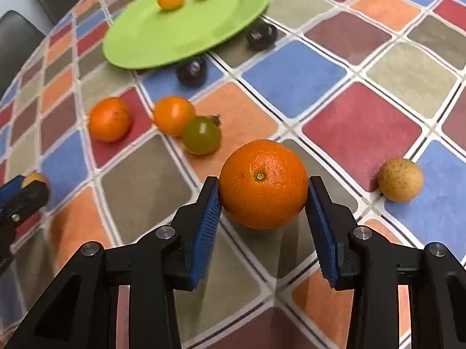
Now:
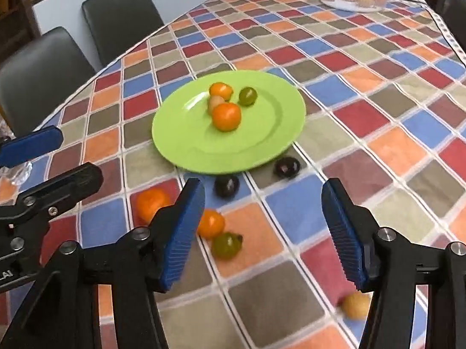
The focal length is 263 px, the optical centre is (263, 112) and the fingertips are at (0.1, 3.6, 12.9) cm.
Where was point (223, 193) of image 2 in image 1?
[189, 81]
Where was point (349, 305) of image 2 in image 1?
[391, 179]
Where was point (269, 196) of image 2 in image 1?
[246, 72]
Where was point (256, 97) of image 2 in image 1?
out of view
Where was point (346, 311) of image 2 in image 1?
[389, 192]
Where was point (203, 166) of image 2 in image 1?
[161, 60]
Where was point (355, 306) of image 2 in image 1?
[400, 176]
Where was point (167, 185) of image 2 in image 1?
[124, 96]
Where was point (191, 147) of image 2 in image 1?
[148, 50]
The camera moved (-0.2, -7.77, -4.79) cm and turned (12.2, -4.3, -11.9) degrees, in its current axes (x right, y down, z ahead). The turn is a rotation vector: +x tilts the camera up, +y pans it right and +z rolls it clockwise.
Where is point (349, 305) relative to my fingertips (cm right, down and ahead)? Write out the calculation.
In image 1: (391, 179)
Lens distortion: too large to triangulate
Depth by eye ≈ 16.0 cm
Right of the camera ≈ 6.9 cm
Down from the camera ≈ 15.5 cm
From the fingertips = (right, down, depth) - fingertips = (6.9, 15.5, 16.0) - (0.1, 3.6, 12.9) = (6.8, 11.9, 3.1) cm
Between the fingers? no
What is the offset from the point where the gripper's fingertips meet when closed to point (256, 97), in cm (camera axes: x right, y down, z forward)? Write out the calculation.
In image 1: out of view, so can't triangulate
Depth by eye ≈ 38.4 cm
Right of the camera = (x - centre x) * depth / focal length = (256 - 263) * 38.4 / 263 = -1.0 cm
Down from the camera = (y - centre y) * depth / focal length = (97 - 112) * 38.4 / 263 = -2.2 cm
From the fingertips = (right, down, depth) - fingertips = (-1.0, -2.2, 38.4) - (0.1, 3.6, 12.9) = (-1.1, -5.8, 25.5) cm
Between the fingers? no
